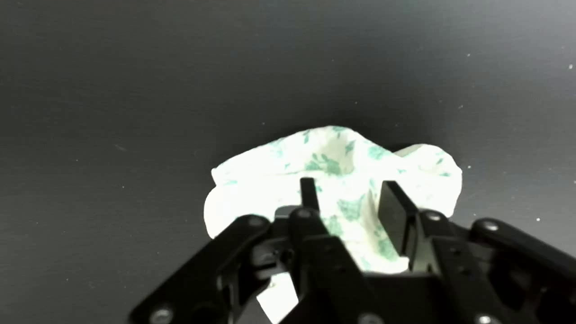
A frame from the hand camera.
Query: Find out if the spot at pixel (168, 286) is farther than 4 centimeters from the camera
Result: yes
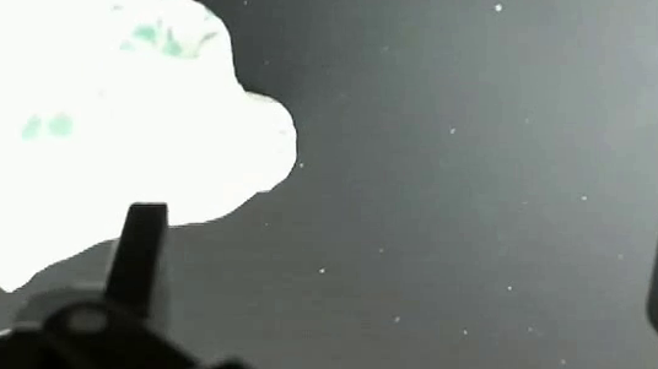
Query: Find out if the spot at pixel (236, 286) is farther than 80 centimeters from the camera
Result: no
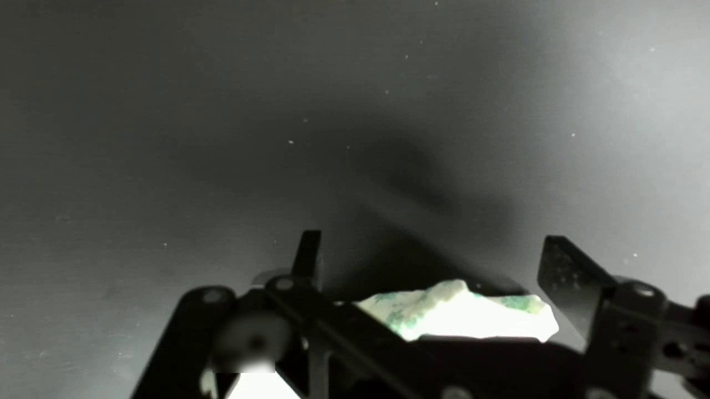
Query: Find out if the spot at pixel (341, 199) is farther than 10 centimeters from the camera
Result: yes
